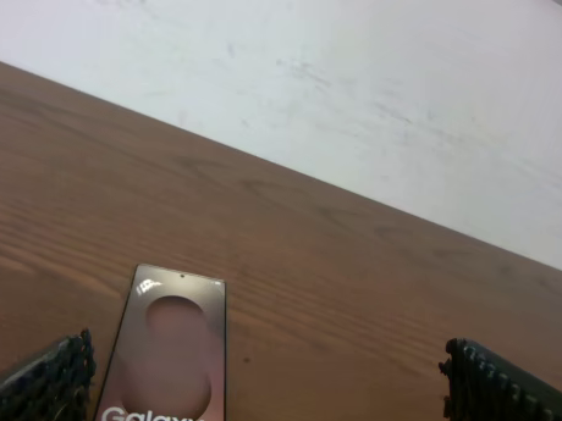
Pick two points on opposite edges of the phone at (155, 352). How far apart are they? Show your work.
Real span ≈ 7.7 cm
Edges: (113, 352), (225, 352)
Span in the image = 225 - 113 = 112 px
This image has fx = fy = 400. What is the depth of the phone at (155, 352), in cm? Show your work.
Depth = focal length · real span / span in the image = 400 · 7.7 / 112 = 27.5 cm
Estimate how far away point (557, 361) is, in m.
0.487
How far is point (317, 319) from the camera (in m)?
0.370
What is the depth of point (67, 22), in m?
0.491
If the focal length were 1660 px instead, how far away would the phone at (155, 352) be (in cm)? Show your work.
Depth = focal length · real span / span in the image = 1660 · 7.7 / 112 = 114.1 cm
